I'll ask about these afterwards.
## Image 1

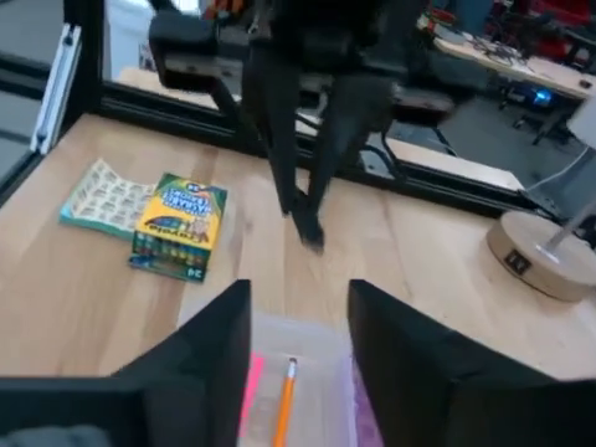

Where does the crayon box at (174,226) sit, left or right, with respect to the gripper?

Left.

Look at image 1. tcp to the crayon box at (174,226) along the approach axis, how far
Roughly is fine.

0.25 m.

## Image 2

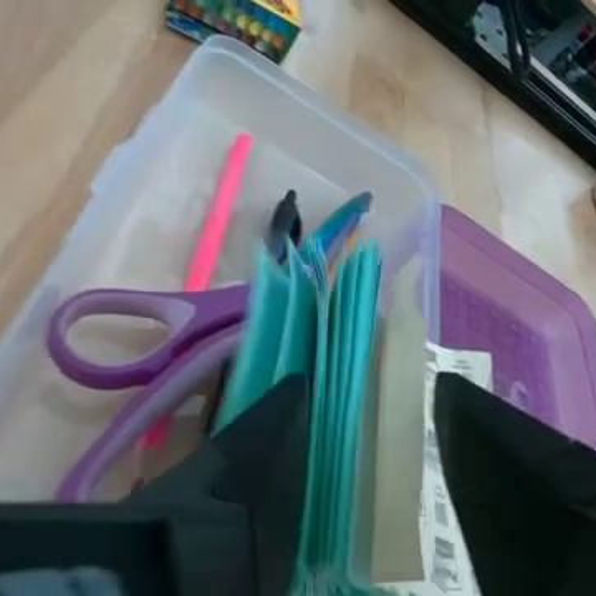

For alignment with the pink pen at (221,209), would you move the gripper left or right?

Left.

